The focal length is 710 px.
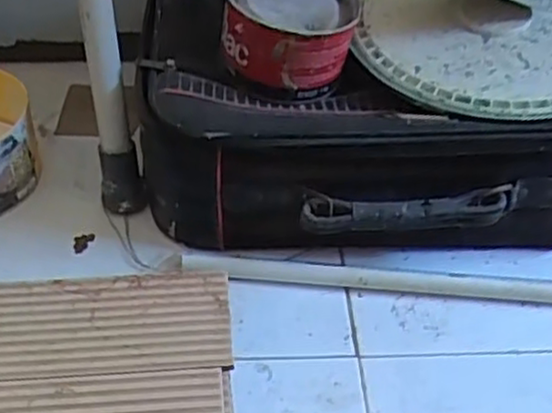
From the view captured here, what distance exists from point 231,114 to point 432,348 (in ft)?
0.96

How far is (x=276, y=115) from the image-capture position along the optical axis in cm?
68.2

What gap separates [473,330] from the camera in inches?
27.57

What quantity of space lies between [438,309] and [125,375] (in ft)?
1.07

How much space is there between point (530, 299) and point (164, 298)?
369mm

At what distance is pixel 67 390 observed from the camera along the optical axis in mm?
534

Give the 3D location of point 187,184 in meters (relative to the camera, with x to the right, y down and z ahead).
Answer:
(-0.086, -0.020, 0.691)

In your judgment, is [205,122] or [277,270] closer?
[205,122]

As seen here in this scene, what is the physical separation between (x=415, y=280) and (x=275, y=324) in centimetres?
14.8

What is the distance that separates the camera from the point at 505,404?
64.2cm

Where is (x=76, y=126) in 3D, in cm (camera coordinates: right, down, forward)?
(-24.6, -9.8, 88.0)

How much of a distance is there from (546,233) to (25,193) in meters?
0.57

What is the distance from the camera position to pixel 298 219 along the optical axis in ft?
2.33

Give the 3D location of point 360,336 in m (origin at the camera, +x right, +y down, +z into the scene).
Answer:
(0.081, 0.126, 0.684)

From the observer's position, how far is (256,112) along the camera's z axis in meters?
0.68

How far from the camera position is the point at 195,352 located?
0.56 meters

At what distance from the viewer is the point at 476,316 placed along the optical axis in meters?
0.71

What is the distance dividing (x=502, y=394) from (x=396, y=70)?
0.33 m

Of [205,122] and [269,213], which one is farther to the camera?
[269,213]

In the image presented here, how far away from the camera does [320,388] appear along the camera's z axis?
0.64 meters
